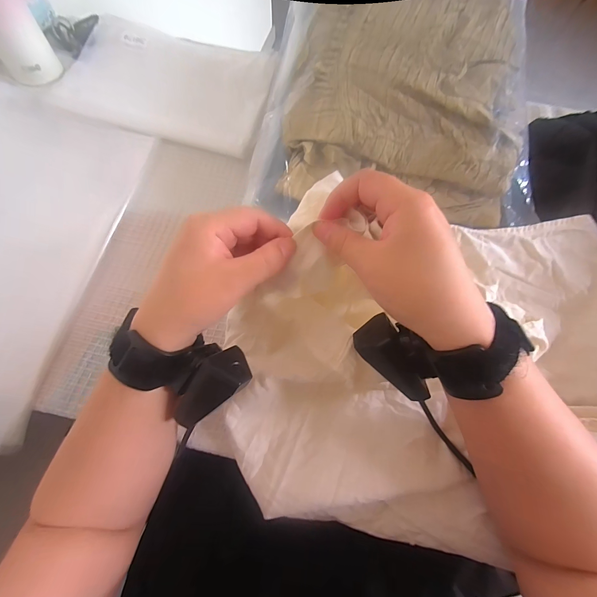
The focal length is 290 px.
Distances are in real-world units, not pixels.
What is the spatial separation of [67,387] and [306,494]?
260 mm

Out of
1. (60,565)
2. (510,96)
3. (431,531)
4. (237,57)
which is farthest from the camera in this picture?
(237,57)

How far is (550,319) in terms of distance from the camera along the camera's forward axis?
1.007ft

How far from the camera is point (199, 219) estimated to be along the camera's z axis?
7.49 inches

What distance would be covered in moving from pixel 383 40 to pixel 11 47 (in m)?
0.495

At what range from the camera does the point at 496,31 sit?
1.172 ft

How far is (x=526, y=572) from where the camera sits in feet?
0.748

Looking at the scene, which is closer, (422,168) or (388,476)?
(388,476)

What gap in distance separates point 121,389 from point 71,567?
132mm

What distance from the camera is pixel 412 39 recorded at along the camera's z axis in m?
0.340

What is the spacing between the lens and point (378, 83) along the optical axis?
0.322 metres

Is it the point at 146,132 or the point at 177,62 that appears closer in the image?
the point at 146,132

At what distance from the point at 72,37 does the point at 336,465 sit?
73.8 cm

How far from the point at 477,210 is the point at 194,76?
46.1 cm

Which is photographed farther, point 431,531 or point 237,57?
point 237,57

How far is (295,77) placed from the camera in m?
0.324

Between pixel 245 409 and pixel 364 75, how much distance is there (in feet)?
1.224

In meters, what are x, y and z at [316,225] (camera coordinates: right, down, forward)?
(0.012, -0.052, 0.207)

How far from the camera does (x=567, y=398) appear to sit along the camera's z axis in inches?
11.44

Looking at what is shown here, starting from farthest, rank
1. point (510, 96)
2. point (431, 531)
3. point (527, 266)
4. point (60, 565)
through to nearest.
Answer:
1. point (510, 96)
2. point (527, 266)
3. point (431, 531)
4. point (60, 565)

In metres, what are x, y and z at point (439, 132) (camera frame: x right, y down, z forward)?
(0.151, -0.178, 0.317)

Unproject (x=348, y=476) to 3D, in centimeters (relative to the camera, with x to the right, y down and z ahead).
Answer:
(4.3, 15.4, 25.7)

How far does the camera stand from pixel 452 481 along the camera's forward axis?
265mm
